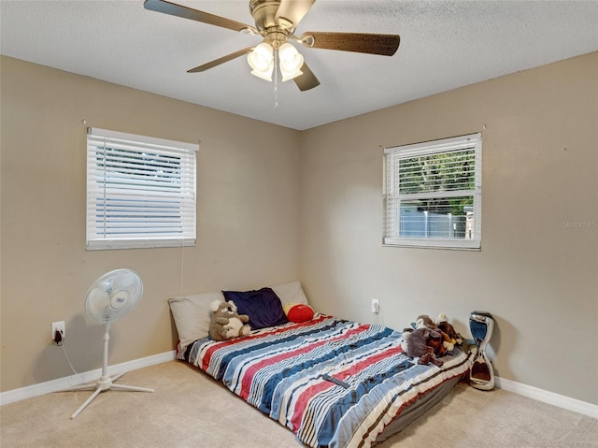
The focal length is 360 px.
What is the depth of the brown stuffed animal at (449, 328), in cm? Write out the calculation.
Edges: (438, 316), (461, 346)
True size: about 29.9 cm
Apparent size = sqrt((461 - 438)^2 + (346 - 316)^2) = 38 px
Distance = focal length * true size / apparent size = 360 * 29.9 / 38 = 283.3 cm
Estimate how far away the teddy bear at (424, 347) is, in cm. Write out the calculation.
Edges: (424, 327), (424, 364)
True size: about 27.6 cm
Apparent size = 364 - 327 = 37 px
Distance = focal length * true size / apparent size = 360 * 27.6 / 37 = 268.5 cm
